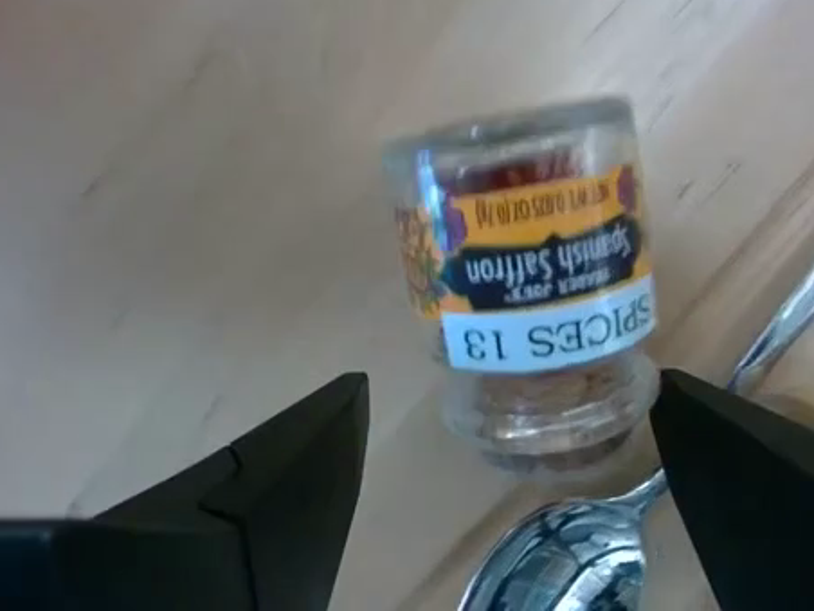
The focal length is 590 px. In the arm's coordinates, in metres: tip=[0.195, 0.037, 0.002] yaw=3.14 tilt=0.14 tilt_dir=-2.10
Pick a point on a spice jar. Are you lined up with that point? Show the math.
Spice jar: pixel (528, 296)
Spot straight below the gripper: (512, 393)
Offset right in the image ≈ -0.001 m
Offset up in the image ≈ 0.023 m
Image right, in the arm's axes = (cos(yaw), sin(yaw)) = (cos(3.14), sin(3.14)) = (-1.000, 0.002)
Image up, in the arm's axes = (-sin(yaw), cos(yaw)) = (-0.002, -1.000)
Move = offset right · image right + offset up · image up = -0.001 · (-1.000, 0.002) + 0.023 · (-0.002, -1.000) = (0.001, -0.023) m
Goal = tip + move = (0.195, 0.037) + (0.001, -0.023) = (0.196, 0.014) m
Distance to move = √(0.001² + (-0.023)²) = 0.023 m
Lined up (within 0.02 m)? 0.023 ≥ 0.02, so no
